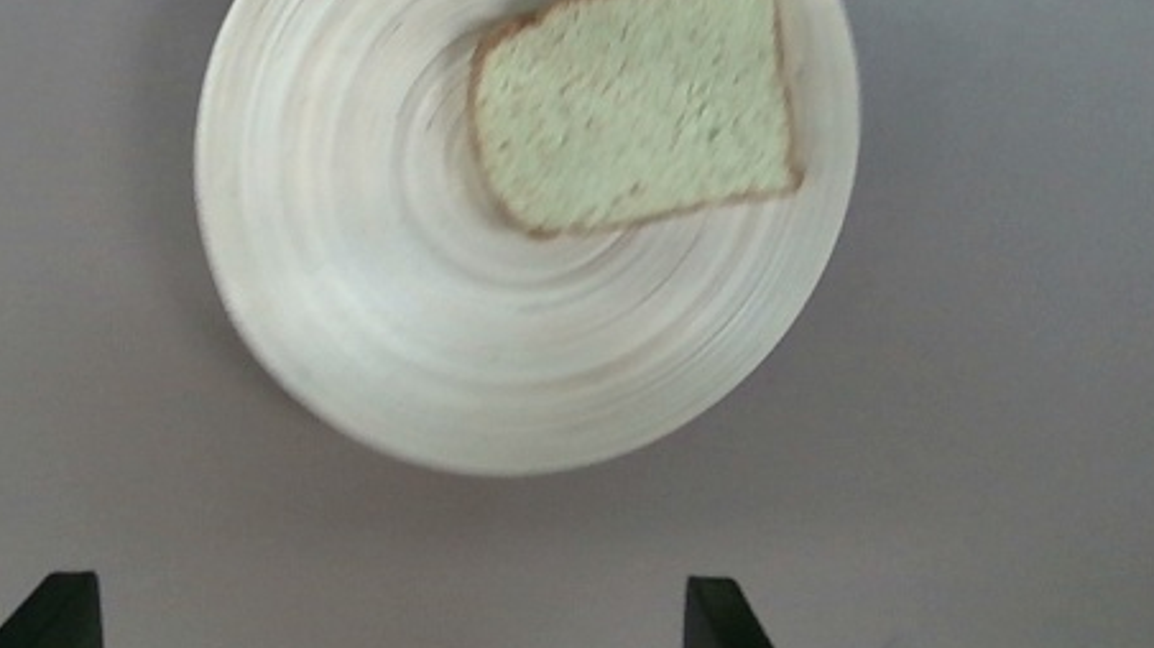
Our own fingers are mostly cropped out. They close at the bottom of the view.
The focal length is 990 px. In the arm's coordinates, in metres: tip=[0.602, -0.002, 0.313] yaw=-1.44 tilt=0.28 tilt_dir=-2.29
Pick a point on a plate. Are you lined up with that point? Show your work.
Plate: pixel (345, 225)
Spot straight below the gripper: (305, 209)
Gap right in the image ≈ 0.018 m
Gap up in the image ≈ -0.010 m
Image right, in the arm's axes = (cos(yaw), sin(yaw)) = (cos(-1.44), sin(-1.44)) = (0.130, -0.991)
Image up, in the arm's axes = (-sin(yaw), cos(yaw)) = (0.991, 0.130)
Move = gap right × image right + gap up × image up = 0.018 × (0.130, -0.991) + (-0.010) × (0.991, 0.130) = (-0.008, -0.019) m
Target = tip + move = (0.602, -0.002) + (-0.008, -0.019) = (0.594, -0.021) m
Length of the move = √((-0.008)² + (-0.019)²) = 0.021 m
Lined up (within 0.02 m)? 0.021 ≥ 0.02, so no
